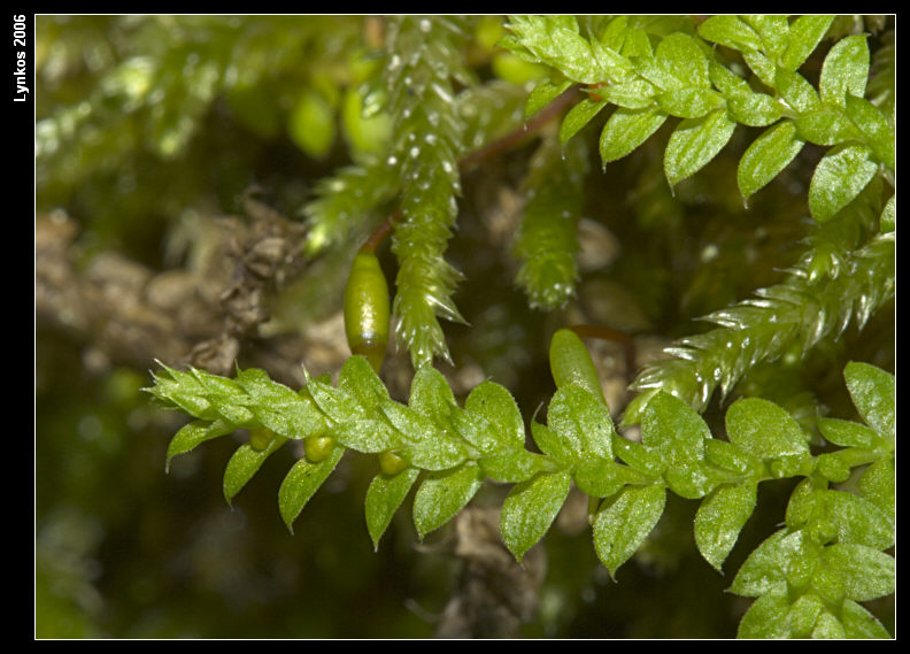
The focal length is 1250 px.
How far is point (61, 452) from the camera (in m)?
0.043
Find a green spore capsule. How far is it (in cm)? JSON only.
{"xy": [367, 309], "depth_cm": 2.9}
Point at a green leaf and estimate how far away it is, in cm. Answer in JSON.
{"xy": [678, 444], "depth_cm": 2.6}
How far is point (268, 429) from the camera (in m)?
0.027
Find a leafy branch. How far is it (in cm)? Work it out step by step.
Position in the image: (591, 462)
Edge pixels: (154, 393), (889, 520)
Span in pixels = sqrt((889 - 154)^2 + (520 - 393)^2) = 746 px
True span: about 1.6 cm
Depth = focal length * true span / span in pixels = 1250 * 1.6 / 746 = 2.7 cm
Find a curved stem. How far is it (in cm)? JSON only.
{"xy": [485, 154], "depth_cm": 3.4}
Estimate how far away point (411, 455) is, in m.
0.026
